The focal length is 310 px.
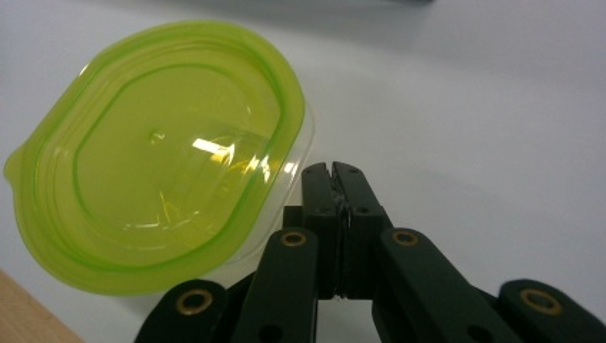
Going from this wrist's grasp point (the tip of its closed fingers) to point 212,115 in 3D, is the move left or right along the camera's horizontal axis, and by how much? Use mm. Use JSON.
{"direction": "left", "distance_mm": 61}

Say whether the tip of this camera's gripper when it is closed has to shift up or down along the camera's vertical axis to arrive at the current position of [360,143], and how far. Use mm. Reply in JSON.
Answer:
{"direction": "up", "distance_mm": 23}

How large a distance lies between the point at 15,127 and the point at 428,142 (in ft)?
0.927

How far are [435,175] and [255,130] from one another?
0.313ft

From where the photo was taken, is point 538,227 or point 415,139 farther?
point 415,139

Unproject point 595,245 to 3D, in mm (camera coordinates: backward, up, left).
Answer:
(-124, -29, -118)

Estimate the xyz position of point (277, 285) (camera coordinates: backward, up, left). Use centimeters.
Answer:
(-5.8, -2.1, 0.4)

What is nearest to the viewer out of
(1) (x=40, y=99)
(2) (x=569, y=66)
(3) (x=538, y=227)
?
(3) (x=538, y=227)

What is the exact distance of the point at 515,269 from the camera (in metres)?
0.125

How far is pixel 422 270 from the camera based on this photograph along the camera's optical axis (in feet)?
0.202

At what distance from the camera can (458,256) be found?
13.1 cm

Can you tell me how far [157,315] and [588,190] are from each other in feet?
0.547

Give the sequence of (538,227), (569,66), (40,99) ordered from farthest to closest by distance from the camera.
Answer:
1. (40,99)
2. (569,66)
3. (538,227)

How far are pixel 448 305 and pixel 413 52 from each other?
156 mm

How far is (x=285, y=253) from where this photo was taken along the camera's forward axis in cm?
6.8

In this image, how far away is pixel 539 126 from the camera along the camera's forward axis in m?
0.146

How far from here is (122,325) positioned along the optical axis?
6.05 inches

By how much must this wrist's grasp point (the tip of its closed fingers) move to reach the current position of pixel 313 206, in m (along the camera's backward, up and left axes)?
(0.028, -0.001, 0.006)

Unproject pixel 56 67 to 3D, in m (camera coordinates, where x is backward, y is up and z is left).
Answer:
(-0.240, 0.082, 0.192)

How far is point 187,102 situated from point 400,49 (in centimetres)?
12.8

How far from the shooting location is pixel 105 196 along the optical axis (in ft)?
0.581

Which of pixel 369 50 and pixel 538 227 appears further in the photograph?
pixel 369 50

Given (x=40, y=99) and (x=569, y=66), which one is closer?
(x=569, y=66)

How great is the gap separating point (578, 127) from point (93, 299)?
255 mm

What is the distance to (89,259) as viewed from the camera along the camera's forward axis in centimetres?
16.0

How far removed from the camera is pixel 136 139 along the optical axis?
18.6 cm

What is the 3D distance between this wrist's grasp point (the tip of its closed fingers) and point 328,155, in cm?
5.2
